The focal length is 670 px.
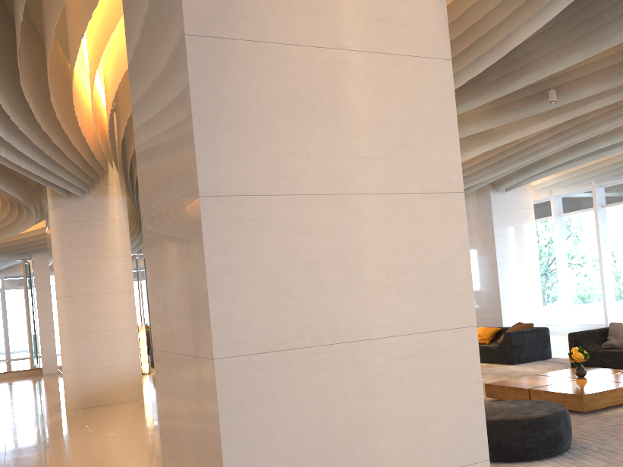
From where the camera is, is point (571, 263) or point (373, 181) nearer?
point (373, 181)

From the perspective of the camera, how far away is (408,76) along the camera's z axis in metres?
3.08

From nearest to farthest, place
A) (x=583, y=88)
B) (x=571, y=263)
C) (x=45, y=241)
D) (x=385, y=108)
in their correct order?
(x=385, y=108) < (x=583, y=88) < (x=571, y=263) < (x=45, y=241)

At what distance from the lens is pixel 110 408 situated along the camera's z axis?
36.0 ft

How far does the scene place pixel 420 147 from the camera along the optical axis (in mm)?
3060

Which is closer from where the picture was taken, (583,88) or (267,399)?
(267,399)

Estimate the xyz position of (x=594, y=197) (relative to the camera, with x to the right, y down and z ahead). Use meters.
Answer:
(6.63, -0.84, 15.49)

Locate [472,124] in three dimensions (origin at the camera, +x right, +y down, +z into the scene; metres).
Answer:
(2.15, -1.44, 8.99)

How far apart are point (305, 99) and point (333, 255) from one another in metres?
0.66

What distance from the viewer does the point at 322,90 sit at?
9.51 ft

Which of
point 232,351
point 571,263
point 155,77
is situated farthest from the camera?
point 571,263

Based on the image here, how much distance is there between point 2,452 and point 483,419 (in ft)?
22.3

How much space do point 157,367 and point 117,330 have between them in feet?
27.9

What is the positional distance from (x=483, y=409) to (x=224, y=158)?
1.62 m

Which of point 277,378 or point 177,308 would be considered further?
point 177,308

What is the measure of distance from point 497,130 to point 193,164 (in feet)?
26.3

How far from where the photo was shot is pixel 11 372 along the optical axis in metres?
19.9

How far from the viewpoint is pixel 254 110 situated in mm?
2762

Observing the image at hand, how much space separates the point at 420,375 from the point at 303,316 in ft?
2.03

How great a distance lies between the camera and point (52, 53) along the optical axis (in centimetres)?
831

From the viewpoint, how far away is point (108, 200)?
468 inches

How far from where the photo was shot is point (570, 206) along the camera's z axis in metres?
16.5

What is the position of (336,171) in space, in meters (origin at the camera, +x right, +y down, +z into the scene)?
(0.11, -0.26, 2.88)
